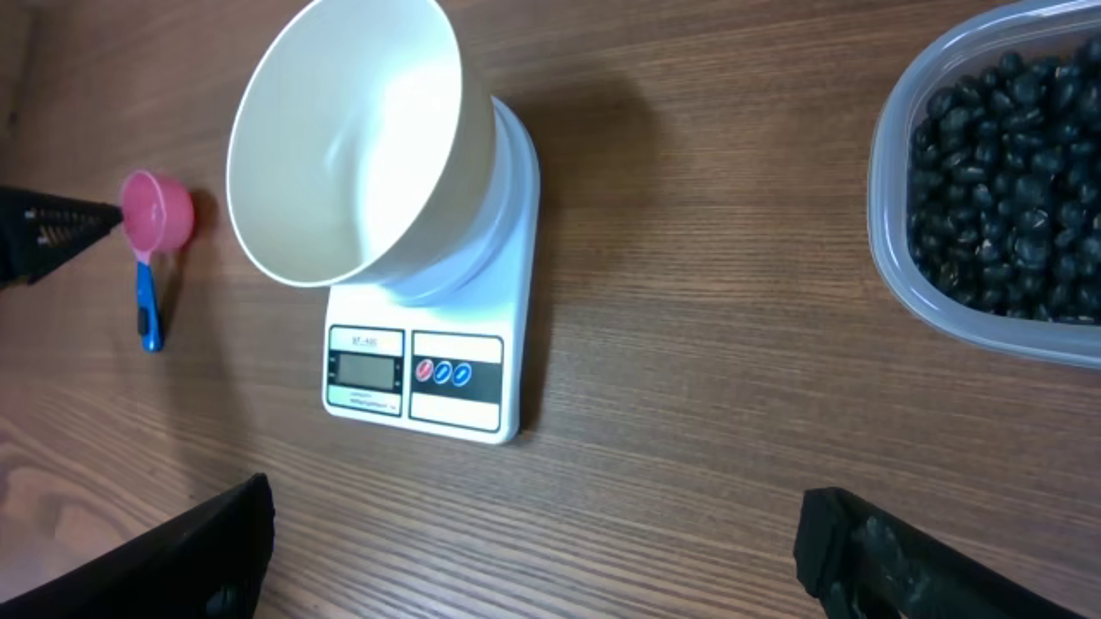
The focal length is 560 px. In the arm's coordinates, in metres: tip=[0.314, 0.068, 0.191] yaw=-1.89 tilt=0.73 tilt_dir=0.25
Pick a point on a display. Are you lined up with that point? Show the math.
Display: at (365, 370)
Going straight down, the gripper lands at: (724, 442)
Gap right in the image ≈ -0.221 m
Gap up in the image ≈ 0.039 m
Image right, in the arm's axes = (cos(yaw), sin(yaw)) = (cos(-1.89), sin(-1.89)) = (-0.314, -0.949)
Image up, in the arm's axes = (-sin(yaw), cos(yaw)) = (0.949, -0.314)
Move = gap right · image right + gap up · image up = -0.221 · (-0.314, -0.949) + 0.039 · (0.949, -0.314) = (0.106, 0.197) m
Goal = tip + move = (0.314, 0.068) + (0.106, 0.197) = (0.420, 0.265) m
Length of the move = √(0.106² + 0.197²) = 0.224 m
Lined up (within 0.02 m)? 0.224 ≥ 0.02, so no
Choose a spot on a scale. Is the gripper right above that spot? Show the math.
Scale: at (422, 329)
Going straight down, the gripper lands at: (724, 442)
Gap right in the image ≈ -0.173 m
Gap up in the image ≈ 0.063 m
Image right, in the arm's axes = (cos(yaw), sin(yaw)) = (cos(-1.89), sin(-1.89)) = (-0.314, -0.949)
Image up, in the arm's axes = (-sin(yaw), cos(yaw)) = (0.949, -0.314)
Move = gap right · image right + gap up · image up = -0.173 · (-0.314, -0.949) + 0.063 · (0.949, -0.314) = (0.114, 0.144) m
Goal = tip + move = (0.314, 0.068) + (0.114, 0.144) = (0.428, 0.212) m
Length of the move = √(0.114² + 0.144²) = 0.184 m
Lined up (within 0.02 m)? 0.184 ≥ 0.02, so no
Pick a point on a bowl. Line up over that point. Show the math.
Bowl: at (1041, 28)
Going straight down, the gripper lands at: (724, 442)
Gap right in the image ≈ 0.119 m
Gap up in the image ≈ 0.141 m
Image right, in the arm's axes = (cos(yaw), sin(yaw)) = (cos(-1.89), sin(-1.89)) = (-0.314, -0.949)
Image up, in the arm's axes = (-sin(yaw), cos(yaw)) = (0.949, -0.314)
Move = gap right · image right + gap up · image up = 0.119 · (-0.314, -0.949) + 0.141 · (0.949, -0.314) = (0.096, -0.157) m
Goal = tip + move = (0.314, 0.068) + (0.096, -0.157) = (0.410, -0.089) m
Length of the move = √(0.096² + (-0.157)²) = 0.184 m
Lined up before moving (within 0.02 m)? 0.184 ≥ 0.02, so no
